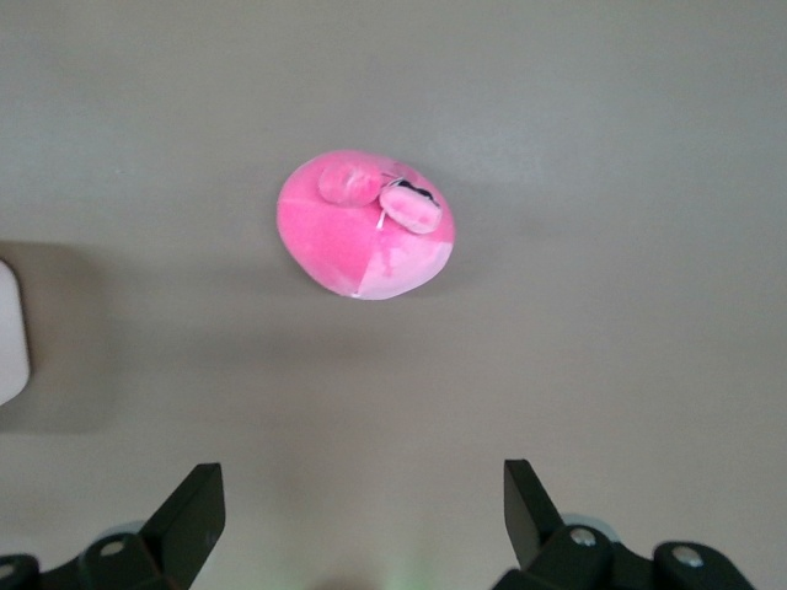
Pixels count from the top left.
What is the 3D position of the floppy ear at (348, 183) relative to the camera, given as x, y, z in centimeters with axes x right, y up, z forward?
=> -4.2, 10.0, 42.1
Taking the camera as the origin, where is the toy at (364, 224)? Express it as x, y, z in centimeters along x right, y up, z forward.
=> -3.0, 6.7, 44.2
